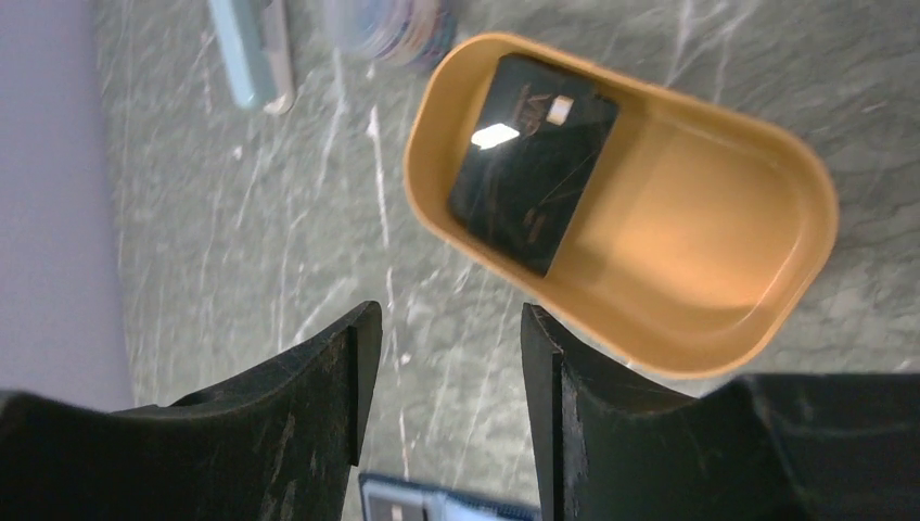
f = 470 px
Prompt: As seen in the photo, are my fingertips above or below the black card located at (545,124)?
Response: In the photo, the fingertips are below the black card located at (545,124).

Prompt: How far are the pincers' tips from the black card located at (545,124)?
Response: The black card located at (545,124) lies roughly 11.9 cm from the fingertips.

